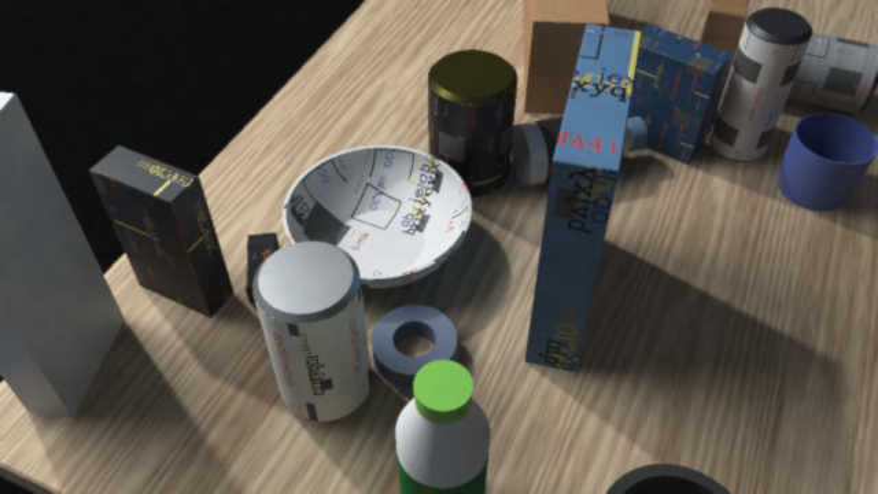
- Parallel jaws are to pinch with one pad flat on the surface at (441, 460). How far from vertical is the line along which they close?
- 67 degrees
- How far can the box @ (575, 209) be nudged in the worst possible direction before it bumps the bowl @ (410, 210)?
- 2.5 inches
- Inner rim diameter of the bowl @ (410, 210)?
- 5.7 inches
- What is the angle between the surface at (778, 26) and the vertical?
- 90 degrees
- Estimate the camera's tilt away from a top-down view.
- 42 degrees
